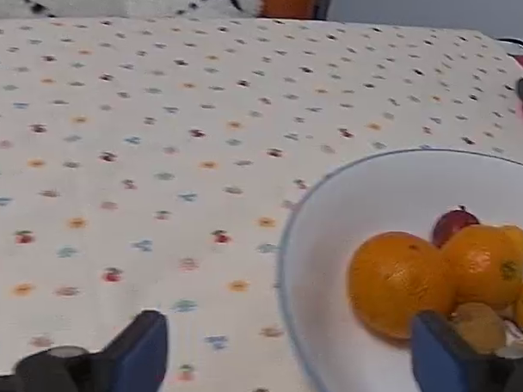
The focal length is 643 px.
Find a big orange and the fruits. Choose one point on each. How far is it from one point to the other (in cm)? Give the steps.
Big orange: at (397, 281), depth ≈ 23.3 cm
Fruits: at (470, 285), depth ≈ 24.8 cm
Offset in the image plane ≈ 3.3 cm
Depth offset = 24.8 − 23.3 = 1.5 cm
Straight-line distance = √(offset in the image plane² + depth offset²) = √(3.3² + 1.5²) = 3.6 cm
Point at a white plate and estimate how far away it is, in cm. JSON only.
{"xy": [470, 169], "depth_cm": 31.2}
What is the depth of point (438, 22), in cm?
144.9
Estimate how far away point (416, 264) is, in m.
0.236
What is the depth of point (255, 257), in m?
0.284
